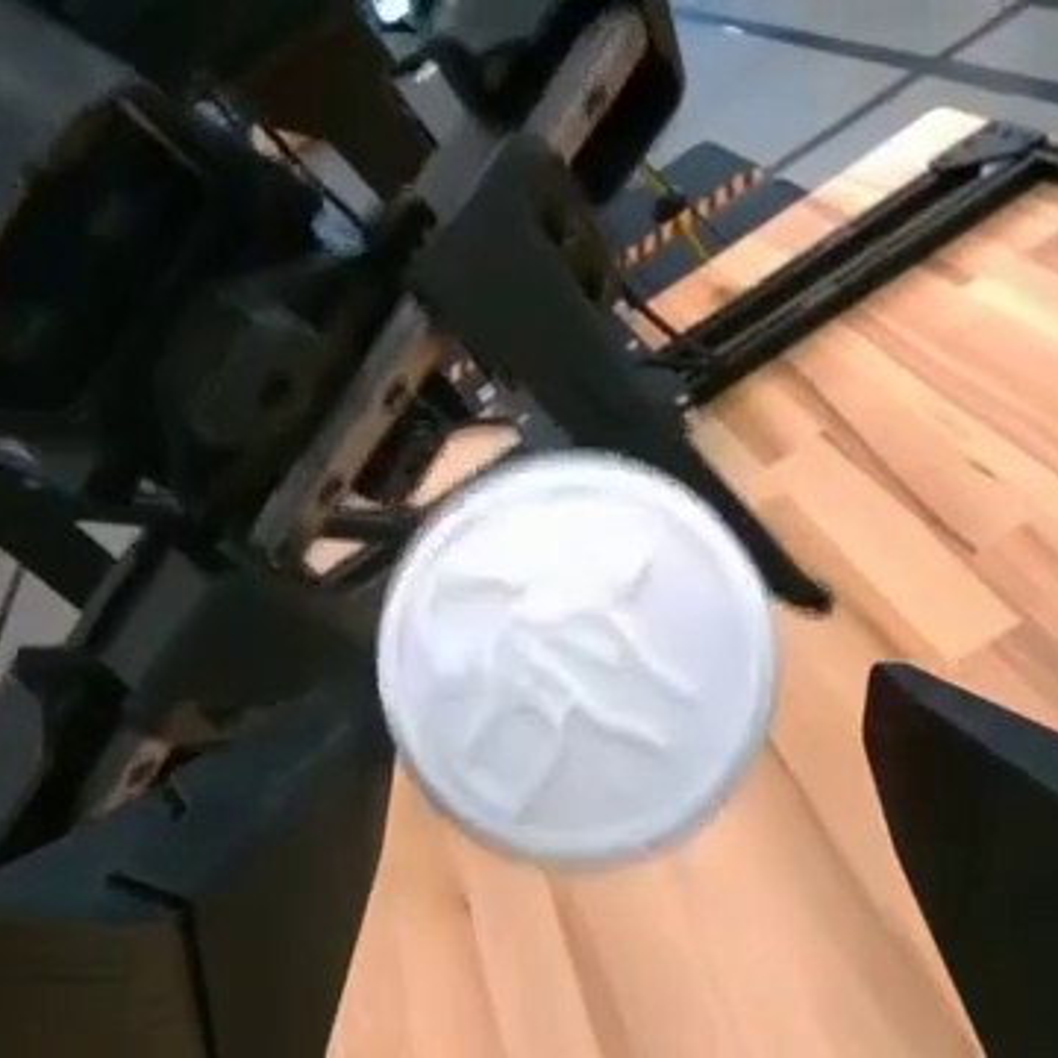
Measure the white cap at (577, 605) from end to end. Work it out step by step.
True size ≈ 3.7 cm
Endpoints: (577, 451), (577, 862)
Size in the image = 862 − 451 = 411 px
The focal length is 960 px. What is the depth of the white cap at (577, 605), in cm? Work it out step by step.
Depth = focal length × true size / size in the image = 960 × 3.7 / 411 = 8.6 cm
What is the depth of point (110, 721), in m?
0.15
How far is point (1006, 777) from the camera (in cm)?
7.9
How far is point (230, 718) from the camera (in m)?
0.15
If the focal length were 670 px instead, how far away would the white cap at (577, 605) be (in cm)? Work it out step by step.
Depth = focal length × true size / size in the image = 670 × 3.7 / 411 = 6.0 cm
